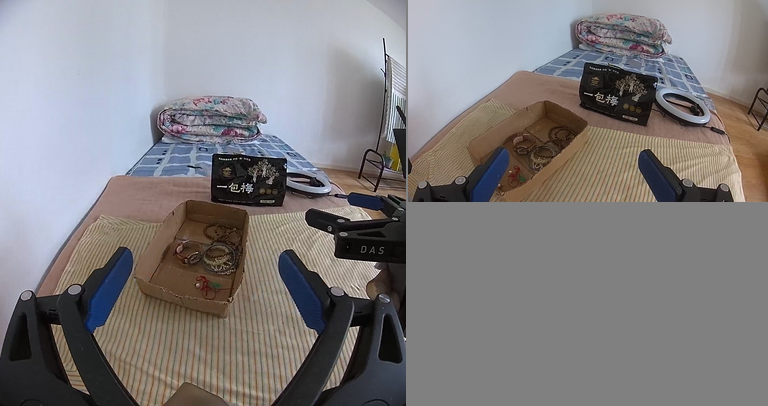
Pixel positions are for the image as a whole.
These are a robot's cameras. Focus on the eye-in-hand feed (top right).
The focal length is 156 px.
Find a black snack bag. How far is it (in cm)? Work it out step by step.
Location: (618, 99)
Opposite edges: (610, 117), (623, 69)
Size in the image = √((623 - 610)² + (117 - 69)²) = 50 px
Actual size ≈ 15.3 cm
Distance from the camera = focal length · actual size / size in the image = 156 · 15.3 / 50 = 47.7 cm
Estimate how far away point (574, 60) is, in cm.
99.6
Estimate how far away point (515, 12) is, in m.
0.62
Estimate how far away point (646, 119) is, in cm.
42.3
